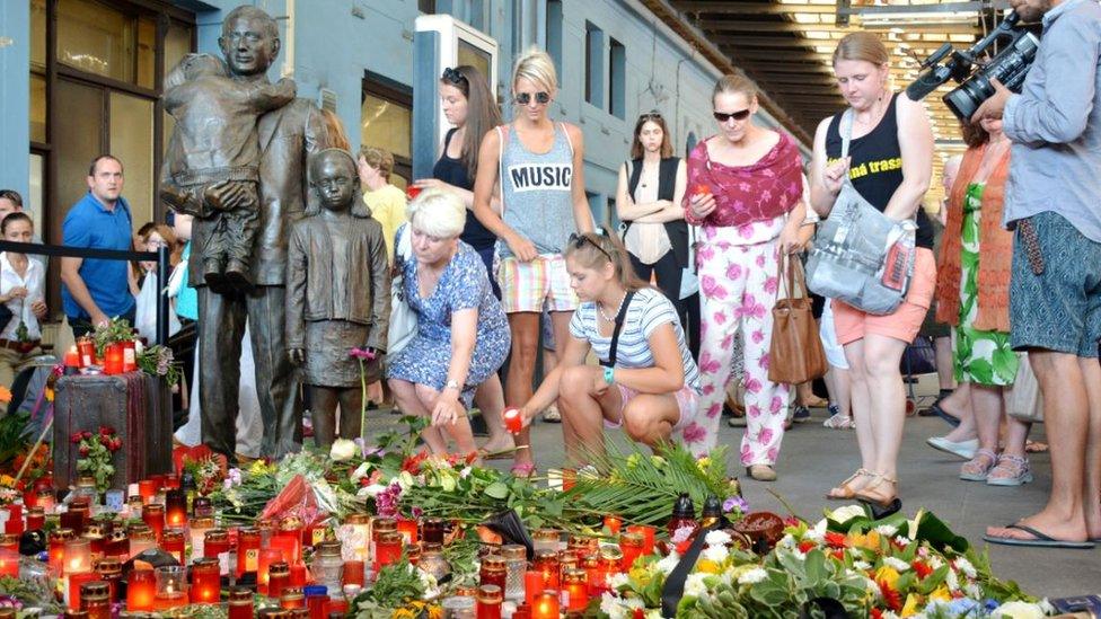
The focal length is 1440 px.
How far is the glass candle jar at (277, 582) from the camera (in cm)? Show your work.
Edges: (279, 562), (278, 598)
True span ≈ 9.0 cm
Span in the image = √((279 − 278)² + (598 − 562)²) = 36 px
Depth = focal length × true span / span in the image = 1440 × 9.0 / 36 = 360.0 cm
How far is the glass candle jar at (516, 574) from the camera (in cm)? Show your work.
Edges: (514, 544), (518, 604)
True span ≈ 15.5 cm
Span in the image = √((518 − 514)² + (604 − 544)²) = 60 px
Depth = focal length × true span / span in the image = 1440 × 15.5 / 60 = 372.0 cm
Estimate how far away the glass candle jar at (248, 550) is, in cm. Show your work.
Edges: (251, 527), (248, 579)
True span ≈ 14.4 cm
Span in the image = √((251 − 248)² + (579 − 527)²) = 52 px
Depth = focal length × true span / span in the image = 1440 × 14.4 / 52 = 398.8 cm
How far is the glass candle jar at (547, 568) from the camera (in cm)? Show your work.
Edges: (545, 552), (545, 587)
True span ≈ 9.3 cm
Span in the image = 587 − 552 = 35 px
Depth = focal length × true span / span in the image = 1440 × 9.3 / 35 = 382.6 cm
